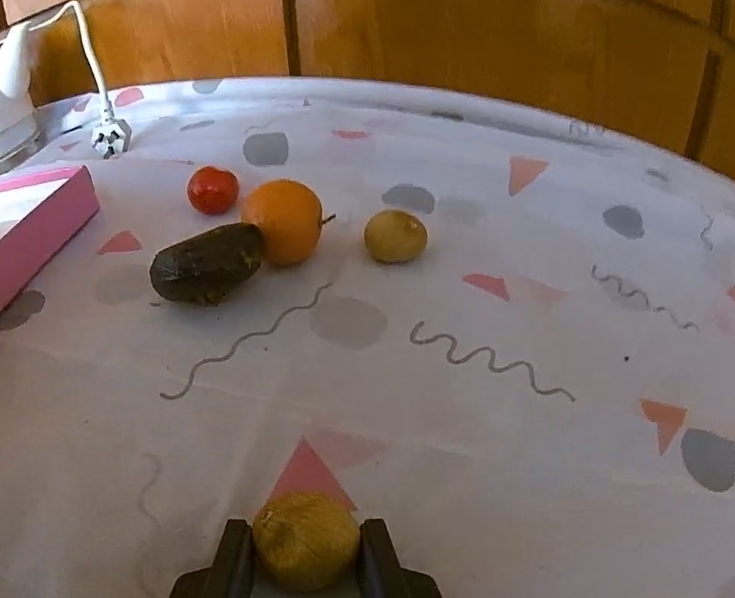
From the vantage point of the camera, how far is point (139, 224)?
0.240 metres

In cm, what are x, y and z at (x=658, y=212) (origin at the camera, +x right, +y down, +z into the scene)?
(19.0, -6.7, 26.7)

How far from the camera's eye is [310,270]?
0.213 metres

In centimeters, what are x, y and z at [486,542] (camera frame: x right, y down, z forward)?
(3.5, 6.4, 11.5)

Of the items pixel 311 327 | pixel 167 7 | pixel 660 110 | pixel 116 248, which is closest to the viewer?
pixel 311 327

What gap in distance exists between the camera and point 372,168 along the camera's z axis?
0.290 meters

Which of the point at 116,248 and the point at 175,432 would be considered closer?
the point at 175,432

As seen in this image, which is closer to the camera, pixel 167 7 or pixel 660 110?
pixel 660 110

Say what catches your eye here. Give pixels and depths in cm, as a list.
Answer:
- counter (546, 331): 19.0 cm
- red tomato (211, 188): 24.3 cm
- dark oblong fruit (205, 262): 16.5 cm
- small yellow-brown round fruit (306, 540): 9.5 cm

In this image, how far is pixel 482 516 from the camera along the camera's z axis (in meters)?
0.122

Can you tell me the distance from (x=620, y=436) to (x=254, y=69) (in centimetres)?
43.7

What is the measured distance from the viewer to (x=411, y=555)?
0.366ft

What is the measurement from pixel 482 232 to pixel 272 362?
0.141m

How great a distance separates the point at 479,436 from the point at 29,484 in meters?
0.147

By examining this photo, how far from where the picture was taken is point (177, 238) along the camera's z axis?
0.752 feet

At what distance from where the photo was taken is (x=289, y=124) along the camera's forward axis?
0.363 meters

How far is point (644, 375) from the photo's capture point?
0.175 m

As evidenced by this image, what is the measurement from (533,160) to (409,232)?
0.118 metres
